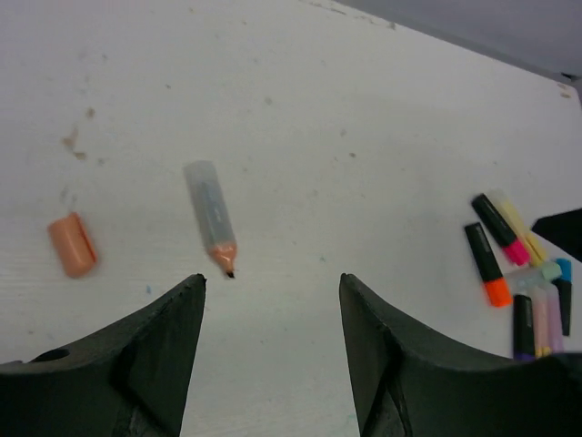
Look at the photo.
Operator: Please tell me whether the peach cap at x=72, y=244 or the spot at x=286, y=378 is farther from the camera.
a: the spot at x=286, y=378
b: the peach cap at x=72, y=244
Robot: a
Operator: What depth does the camera see the table at x=364, y=91 at?
a: 42.2 centimetres
b: 88.4 centimetres
Robot: a
Operator: How far off is the spot at x=335, y=235 from whoever took this picture?
a: 54.9 centimetres
b: 35.7 centimetres
Robot: b
Operator: Now find how far the table at x=364, y=91 is from the peach cap at x=72, y=244.
a: 34.2 centimetres
b: 58.8 centimetres
Robot: a
